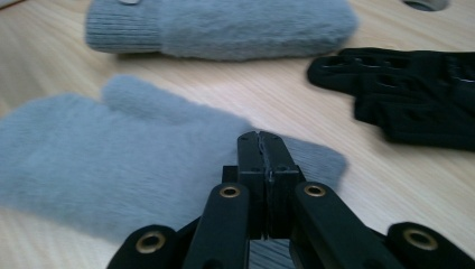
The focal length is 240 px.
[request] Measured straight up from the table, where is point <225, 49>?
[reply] 0.016 m.
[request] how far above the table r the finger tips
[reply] 0.051 m.
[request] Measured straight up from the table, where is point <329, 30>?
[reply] 0.023 m.
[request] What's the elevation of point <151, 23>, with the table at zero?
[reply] 0.036 m.
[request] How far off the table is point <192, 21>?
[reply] 0.036 m.
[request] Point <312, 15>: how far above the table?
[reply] 0.030 m.
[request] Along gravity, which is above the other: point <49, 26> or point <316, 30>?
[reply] Point <316, 30>.
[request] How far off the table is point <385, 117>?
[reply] 0.016 m.
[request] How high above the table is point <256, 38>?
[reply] 0.023 m.
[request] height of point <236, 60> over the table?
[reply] 0.000 m.
